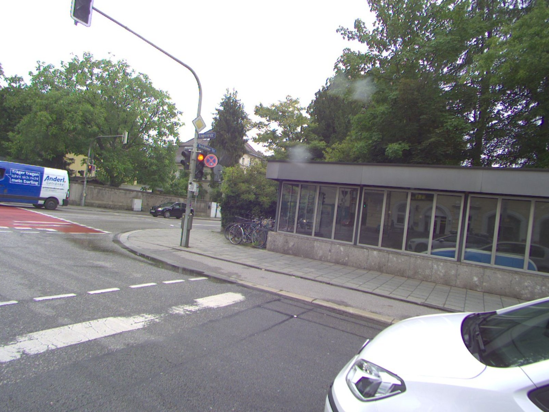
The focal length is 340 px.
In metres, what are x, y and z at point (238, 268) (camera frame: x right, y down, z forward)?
(-0.91, 1.54, 8.58)

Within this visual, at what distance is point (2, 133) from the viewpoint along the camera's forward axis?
105 ft

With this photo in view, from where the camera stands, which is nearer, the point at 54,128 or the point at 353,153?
the point at 353,153

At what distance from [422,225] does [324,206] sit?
13.6 feet

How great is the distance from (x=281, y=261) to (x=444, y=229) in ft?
22.0

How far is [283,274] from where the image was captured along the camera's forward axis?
842 cm

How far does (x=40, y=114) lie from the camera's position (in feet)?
77.8

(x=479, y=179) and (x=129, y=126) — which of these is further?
(x=129, y=126)

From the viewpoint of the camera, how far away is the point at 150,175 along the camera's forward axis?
3300 cm

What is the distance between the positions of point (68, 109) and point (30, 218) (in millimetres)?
13911

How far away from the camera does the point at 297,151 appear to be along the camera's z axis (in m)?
22.4

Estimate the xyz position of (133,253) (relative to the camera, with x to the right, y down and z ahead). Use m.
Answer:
(-3.79, 1.25, 9.11)

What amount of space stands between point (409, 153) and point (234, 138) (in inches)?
1439

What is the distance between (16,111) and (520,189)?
39.7 m

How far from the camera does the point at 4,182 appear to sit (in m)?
18.5

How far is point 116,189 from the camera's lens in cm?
3011

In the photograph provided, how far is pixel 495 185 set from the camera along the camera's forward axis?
8.13 m

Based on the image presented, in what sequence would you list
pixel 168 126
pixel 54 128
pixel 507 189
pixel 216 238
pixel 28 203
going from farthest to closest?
1. pixel 168 126
2. pixel 54 128
3. pixel 28 203
4. pixel 216 238
5. pixel 507 189

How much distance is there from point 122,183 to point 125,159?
11.5ft

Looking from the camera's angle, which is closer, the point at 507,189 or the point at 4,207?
the point at 507,189

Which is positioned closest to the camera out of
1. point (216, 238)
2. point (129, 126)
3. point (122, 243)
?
point (122, 243)

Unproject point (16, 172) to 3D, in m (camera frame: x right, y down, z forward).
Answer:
(-14.35, -1.77, 18.89)

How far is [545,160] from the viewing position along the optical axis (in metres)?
10.5
